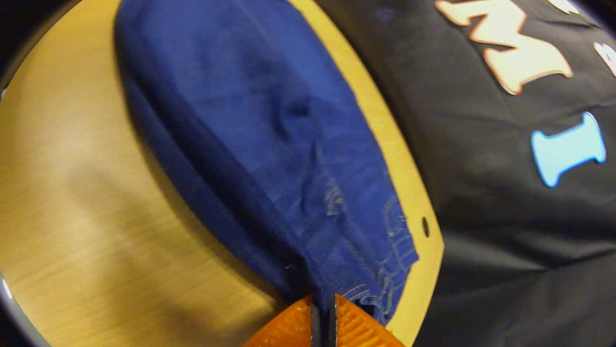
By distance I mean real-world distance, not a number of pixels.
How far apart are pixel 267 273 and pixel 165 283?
0.223ft

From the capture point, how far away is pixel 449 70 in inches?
17.95

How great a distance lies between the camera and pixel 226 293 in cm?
12.5

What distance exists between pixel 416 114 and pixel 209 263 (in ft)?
1.976

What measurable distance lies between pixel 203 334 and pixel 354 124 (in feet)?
1.127

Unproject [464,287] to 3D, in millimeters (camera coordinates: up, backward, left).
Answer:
(-419, -561, -522)

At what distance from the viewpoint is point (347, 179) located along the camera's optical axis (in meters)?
0.274

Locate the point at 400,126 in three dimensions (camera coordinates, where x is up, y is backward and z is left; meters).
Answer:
(0.152, -0.595, -0.248)

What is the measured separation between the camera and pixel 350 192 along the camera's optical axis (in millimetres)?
268

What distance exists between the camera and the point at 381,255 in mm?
255

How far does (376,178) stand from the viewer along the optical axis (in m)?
0.337

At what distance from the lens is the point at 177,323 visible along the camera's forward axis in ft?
0.304

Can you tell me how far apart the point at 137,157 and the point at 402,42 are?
2.141ft

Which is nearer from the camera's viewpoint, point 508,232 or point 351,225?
point 351,225

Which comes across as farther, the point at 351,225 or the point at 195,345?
the point at 351,225

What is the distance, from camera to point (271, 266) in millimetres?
140

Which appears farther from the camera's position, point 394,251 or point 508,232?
point 508,232

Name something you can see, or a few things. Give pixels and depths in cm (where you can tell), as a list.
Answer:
- jeans [245, 118]
- black cloth wall [516, 170]: 41.5 cm
- table [77, 222]
